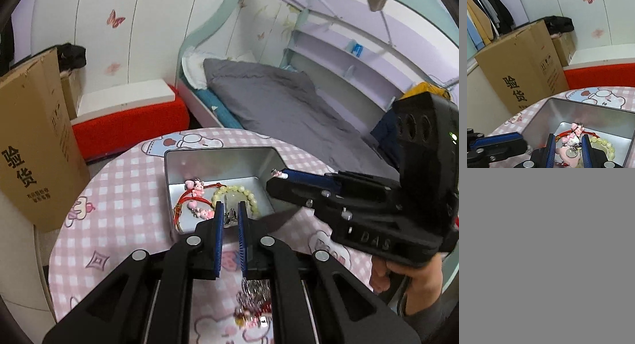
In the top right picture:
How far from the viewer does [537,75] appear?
0.808 meters

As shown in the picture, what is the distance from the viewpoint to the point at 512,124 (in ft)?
1.045

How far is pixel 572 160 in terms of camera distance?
10.4 cm

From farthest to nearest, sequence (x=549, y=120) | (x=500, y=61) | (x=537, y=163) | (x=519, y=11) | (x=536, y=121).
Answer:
(x=519, y=11) > (x=500, y=61) > (x=549, y=120) > (x=536, y=121) > (x=537, y=163)

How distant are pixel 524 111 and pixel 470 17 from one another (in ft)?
3.290

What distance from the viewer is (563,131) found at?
0.243m

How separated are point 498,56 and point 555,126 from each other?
683 millimetres

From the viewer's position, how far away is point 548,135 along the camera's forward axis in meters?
0.234

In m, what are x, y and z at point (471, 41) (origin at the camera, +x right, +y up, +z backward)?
(-0.642, 0.356, -0.968)

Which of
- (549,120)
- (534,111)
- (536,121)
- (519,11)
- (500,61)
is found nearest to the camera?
(536,121)

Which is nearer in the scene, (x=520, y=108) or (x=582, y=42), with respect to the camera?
(x=520, y=108)

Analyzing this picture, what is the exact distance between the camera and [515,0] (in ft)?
3.864

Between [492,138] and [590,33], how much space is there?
50.97 inches

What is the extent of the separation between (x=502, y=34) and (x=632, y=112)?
1280 millimetres

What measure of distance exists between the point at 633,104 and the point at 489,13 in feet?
4.178

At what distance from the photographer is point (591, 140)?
0.655ft

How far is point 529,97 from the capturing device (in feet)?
3.098

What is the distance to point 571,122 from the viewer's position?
245 millimetres

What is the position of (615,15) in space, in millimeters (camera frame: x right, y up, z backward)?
(534, 623, -1040)

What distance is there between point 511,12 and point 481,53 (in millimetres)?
659

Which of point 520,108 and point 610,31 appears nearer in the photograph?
point 520,108

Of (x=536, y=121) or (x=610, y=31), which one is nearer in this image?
(x=536, y=121)

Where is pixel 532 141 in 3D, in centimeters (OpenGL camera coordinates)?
(-3.0, -8.7, -20.4)
